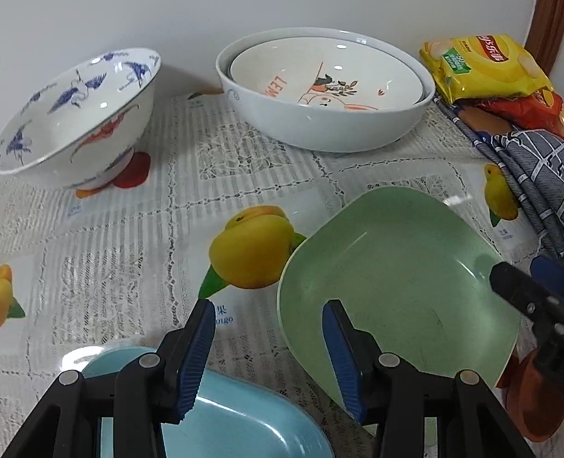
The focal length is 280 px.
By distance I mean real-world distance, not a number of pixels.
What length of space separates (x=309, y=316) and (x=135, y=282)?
11.6 centimetres

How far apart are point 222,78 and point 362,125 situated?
4.26 inches

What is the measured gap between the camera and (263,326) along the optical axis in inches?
6.18

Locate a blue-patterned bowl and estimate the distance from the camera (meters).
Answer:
[81, 114], 0.234 meters

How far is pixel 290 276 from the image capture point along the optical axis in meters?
0.148

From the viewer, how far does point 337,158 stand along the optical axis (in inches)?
9.21

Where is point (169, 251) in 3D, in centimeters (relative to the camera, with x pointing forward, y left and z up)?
(18.1, 7.7, -1.5)

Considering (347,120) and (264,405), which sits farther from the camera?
(347,120)

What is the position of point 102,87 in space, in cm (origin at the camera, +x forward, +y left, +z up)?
(23.4, 19.4, 15.7)

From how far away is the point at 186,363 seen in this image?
7.4 cm

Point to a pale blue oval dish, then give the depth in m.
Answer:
(228, 435), 0.113 m

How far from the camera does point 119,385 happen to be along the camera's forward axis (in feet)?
0.191

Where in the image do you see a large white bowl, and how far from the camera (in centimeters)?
(319, 123), 17.5 centimeters

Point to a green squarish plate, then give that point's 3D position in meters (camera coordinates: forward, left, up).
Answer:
(402, 283), at (0.169, -0.078, -0.035)

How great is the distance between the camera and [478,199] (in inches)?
8.36

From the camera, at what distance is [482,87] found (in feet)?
0.803

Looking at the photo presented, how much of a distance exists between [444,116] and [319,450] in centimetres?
35.6

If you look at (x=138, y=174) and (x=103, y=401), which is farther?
(x=138, y=174)

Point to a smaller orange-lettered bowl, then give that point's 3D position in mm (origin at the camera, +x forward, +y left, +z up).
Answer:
(319, 77), at (287, -45, 173)

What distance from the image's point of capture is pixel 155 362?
2.79 inches

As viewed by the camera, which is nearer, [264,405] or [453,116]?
[264,405]

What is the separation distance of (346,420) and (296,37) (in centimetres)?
35.1
